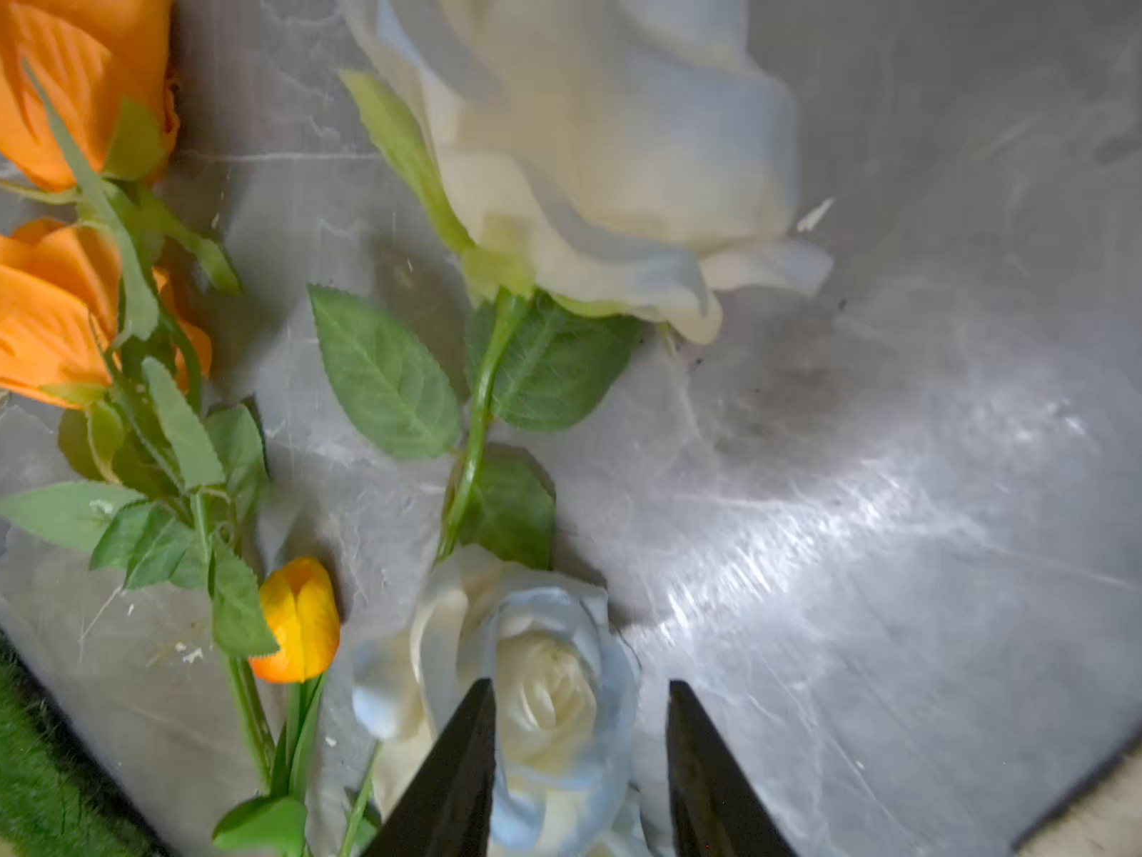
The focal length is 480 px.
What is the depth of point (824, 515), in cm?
13.1
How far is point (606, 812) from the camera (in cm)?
12.5
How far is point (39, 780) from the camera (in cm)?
39.7
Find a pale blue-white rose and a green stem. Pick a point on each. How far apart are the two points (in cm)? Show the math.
Pale blue-white rose: at (511, 623), depth ≈ 13.2 cm
Green stem: at (492, 358), depth ≈ 12.6 cm
Difference across the image ≈ 6.7 cm
Depth difference = 13.2 - 12.6 = 0.6 cm
Straight-line distance = sqrt(difference across the image^2 + depth difference^2) = sqrt(6.7^2 + 0.6^2) = 6.7 cm
